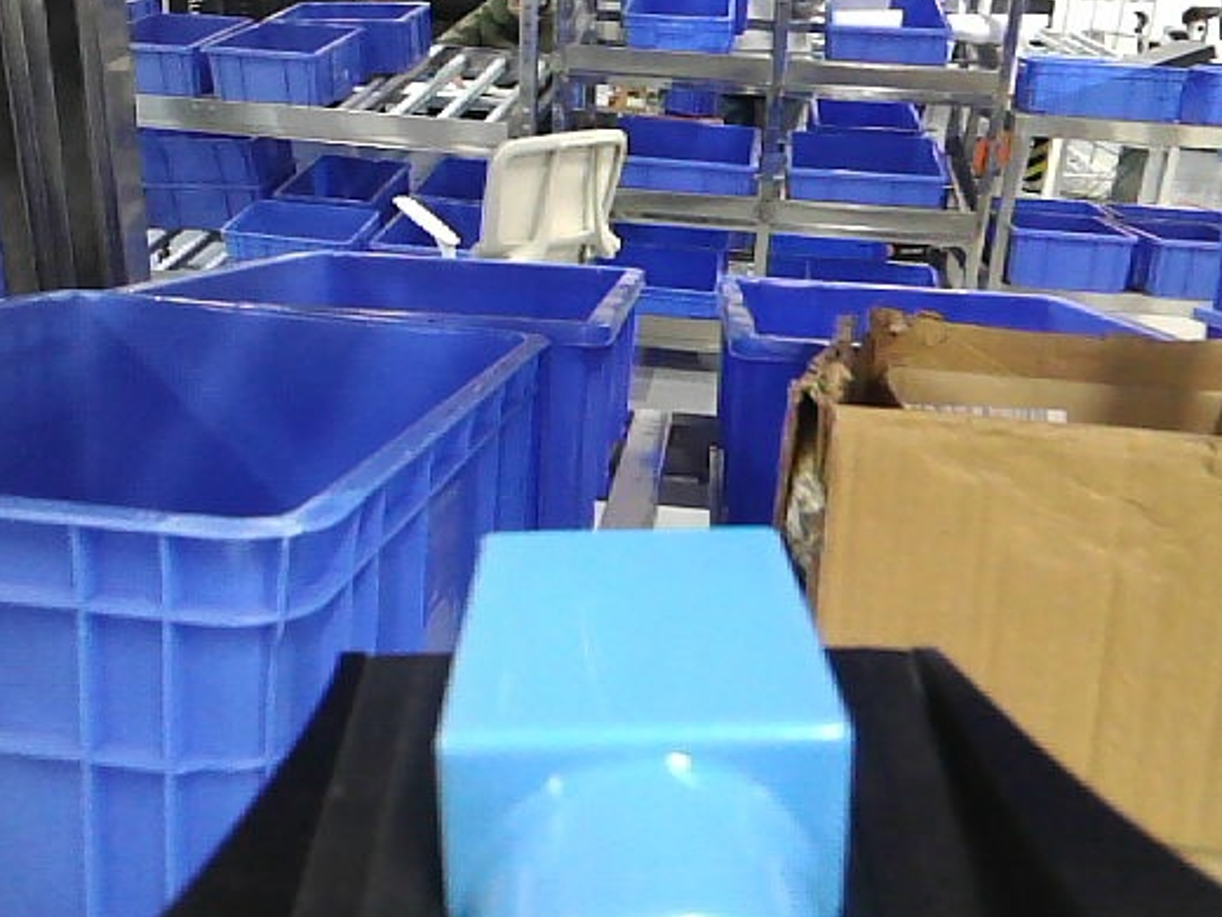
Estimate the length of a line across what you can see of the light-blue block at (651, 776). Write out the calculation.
Real span ~ 3.1 cm
Edge pixels: (440, 778), (849, 775)
Apparent span = sqrt((849 - 440)**2 + (778 - 775)**2) = 409 px
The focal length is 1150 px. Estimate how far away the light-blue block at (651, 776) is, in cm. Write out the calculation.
Distance = focal length * real span / apparent span = 1150 * 3.1 / 409 = 8.7 cm
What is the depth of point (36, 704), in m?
0.352
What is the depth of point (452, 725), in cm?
8.8
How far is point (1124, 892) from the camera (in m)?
0.076
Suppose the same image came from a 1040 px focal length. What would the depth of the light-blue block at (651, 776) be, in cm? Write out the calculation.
Distance = focal length * real span / apparent span = 1040 * 3.1 / 409 = 7.9 cm
